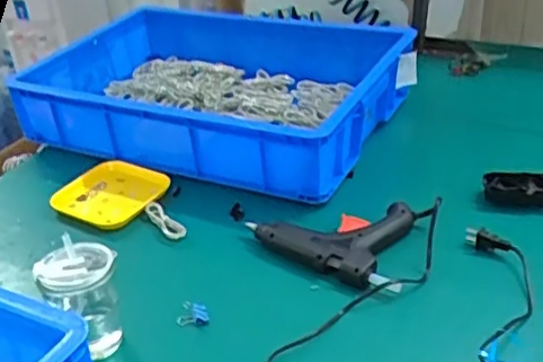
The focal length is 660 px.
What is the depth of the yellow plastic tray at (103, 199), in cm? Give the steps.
Opposite edges: (49, 205), (170, 180)
Physical span ≈ 17.8 cm
Span in pixels = sqrt((170 - 49)^2 + (205 - 180)^2) = 124 px
Distance = focal length * physical span / span in pixels = 660 * 17.8 / 124 = 94.7 cm
